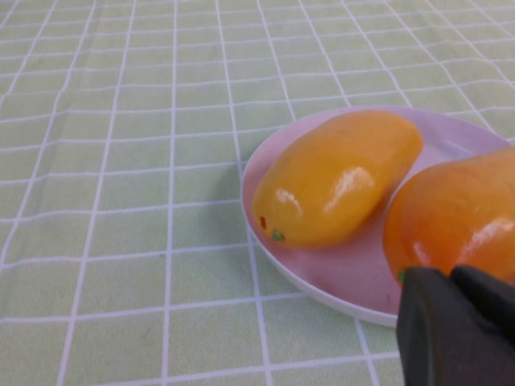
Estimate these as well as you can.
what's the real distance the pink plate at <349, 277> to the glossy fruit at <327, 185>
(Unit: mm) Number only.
55
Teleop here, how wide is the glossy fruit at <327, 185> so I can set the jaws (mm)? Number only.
61
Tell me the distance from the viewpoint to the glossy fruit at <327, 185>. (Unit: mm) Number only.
247
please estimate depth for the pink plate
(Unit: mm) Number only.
265
